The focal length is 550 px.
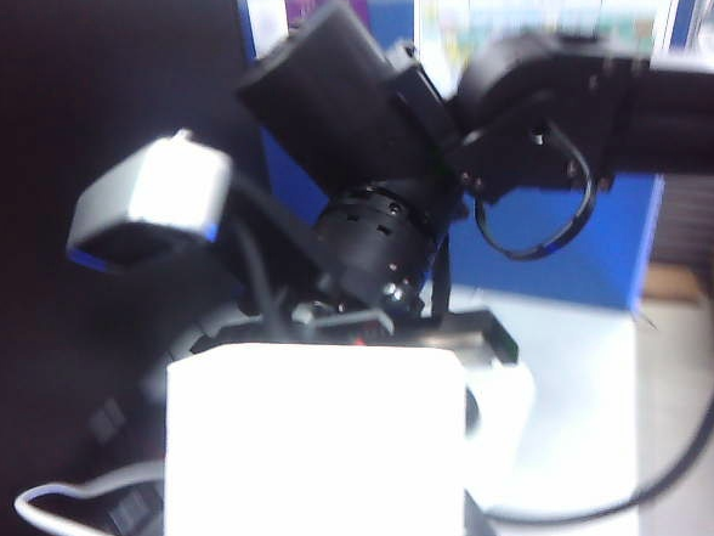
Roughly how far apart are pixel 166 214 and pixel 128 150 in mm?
318

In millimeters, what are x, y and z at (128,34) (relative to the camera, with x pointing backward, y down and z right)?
(-441, -182, -178)

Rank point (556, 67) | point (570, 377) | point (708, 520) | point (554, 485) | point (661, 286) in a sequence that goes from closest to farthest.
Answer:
point (556, 67) < point (554, 485) < point (570, 377) < point (708, 520) < point (661, 286)

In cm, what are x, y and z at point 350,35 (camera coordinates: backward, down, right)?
(-22.2, -9.2, -0.3)

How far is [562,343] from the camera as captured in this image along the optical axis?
0.754 m

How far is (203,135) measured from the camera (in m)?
0.542

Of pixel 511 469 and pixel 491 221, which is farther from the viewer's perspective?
pixel 491 221

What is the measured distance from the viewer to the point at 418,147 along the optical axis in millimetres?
246

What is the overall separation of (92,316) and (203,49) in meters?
0.265

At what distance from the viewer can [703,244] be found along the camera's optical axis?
5.968ft

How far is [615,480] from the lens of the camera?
575 millimetres

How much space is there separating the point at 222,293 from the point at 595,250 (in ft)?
1.685

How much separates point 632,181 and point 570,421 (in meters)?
0.318

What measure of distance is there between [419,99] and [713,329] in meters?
1.865

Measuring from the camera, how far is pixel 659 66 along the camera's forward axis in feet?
0.745

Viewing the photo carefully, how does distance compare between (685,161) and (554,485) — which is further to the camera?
(554,485)

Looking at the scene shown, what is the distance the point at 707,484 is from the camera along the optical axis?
4.380 feet

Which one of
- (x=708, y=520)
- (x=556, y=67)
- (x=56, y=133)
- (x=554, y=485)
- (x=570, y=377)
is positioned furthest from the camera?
(x=708, y=520)

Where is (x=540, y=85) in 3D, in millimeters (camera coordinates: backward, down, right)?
(-225, -75, 75)

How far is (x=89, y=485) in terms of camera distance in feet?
1.670

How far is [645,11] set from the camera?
60.2cm

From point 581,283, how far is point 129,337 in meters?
0.616
